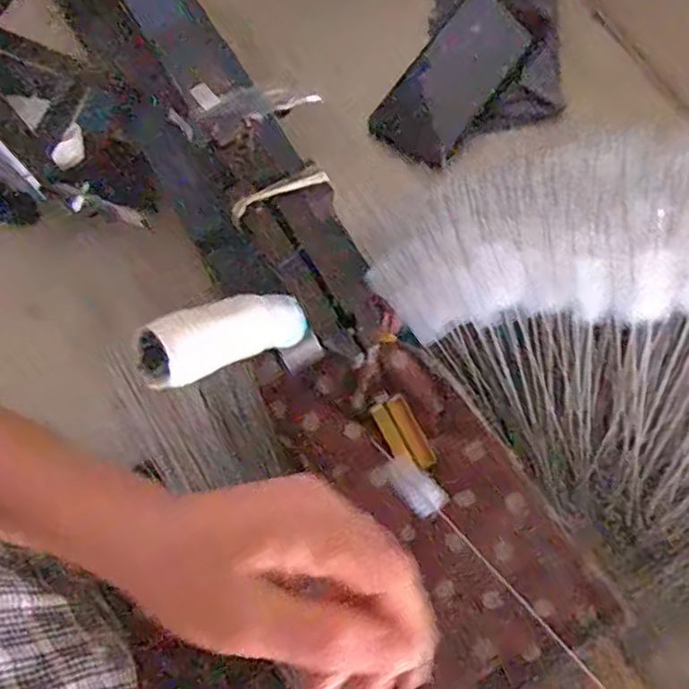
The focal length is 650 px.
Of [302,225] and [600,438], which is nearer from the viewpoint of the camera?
[302,225]

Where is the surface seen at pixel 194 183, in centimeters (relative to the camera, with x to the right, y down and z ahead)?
(-12.0, -12.8, 51.5)

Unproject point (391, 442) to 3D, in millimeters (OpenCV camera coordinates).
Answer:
(30, 63, 413)

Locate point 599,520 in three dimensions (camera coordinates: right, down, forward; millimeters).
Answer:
(173, 119, 438)

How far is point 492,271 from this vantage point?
15.50 inches

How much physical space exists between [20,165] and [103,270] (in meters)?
0.126

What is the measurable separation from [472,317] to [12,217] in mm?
373

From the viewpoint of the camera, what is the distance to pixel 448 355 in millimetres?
424

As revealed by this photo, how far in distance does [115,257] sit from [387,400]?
0.266 meters

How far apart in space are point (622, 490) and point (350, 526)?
26.5cm

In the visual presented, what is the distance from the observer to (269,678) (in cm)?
40.7

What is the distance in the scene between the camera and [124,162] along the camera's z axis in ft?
1.561

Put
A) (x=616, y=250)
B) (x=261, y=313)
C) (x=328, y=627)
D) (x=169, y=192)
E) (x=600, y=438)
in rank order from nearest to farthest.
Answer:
(x=328, y=627)
(x=261, y=313)
(x=616, y=250)
(x=600, y=438)
(x=169, y=192)

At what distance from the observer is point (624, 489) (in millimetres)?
423

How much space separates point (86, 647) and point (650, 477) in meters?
0.339

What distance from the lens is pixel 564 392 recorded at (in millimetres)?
405

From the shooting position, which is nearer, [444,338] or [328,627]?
[328,627]

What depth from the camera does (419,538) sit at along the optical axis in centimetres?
40.5

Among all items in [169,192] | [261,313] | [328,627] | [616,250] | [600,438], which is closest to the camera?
[328,627]

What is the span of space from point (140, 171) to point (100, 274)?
0.324 feet

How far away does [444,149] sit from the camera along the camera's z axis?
529 mm

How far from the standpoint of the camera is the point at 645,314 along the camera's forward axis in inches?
13.70

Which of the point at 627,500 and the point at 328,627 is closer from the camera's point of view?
the point at 328,627
